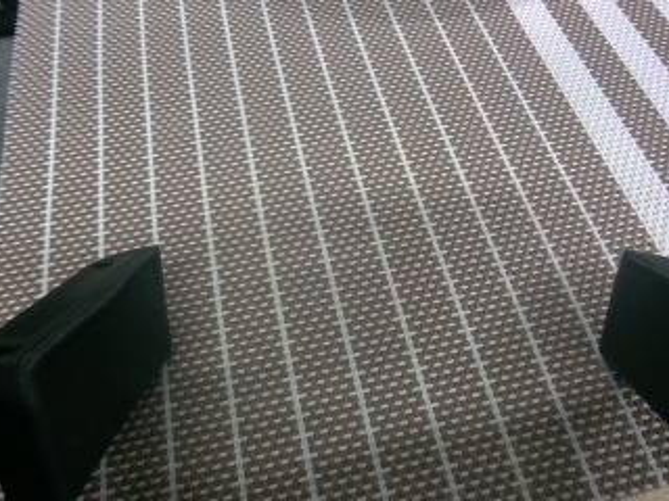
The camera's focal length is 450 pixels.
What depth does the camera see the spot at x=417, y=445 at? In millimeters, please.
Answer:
87 millimeters
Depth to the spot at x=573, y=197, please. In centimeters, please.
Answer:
11.1 centimeters
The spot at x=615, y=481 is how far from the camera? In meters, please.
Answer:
0.084 meters
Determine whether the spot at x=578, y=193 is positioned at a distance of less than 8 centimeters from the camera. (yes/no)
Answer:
no
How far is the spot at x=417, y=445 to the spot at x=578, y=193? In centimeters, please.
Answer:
7.3 centimeters
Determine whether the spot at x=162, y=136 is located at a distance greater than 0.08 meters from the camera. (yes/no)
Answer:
yes
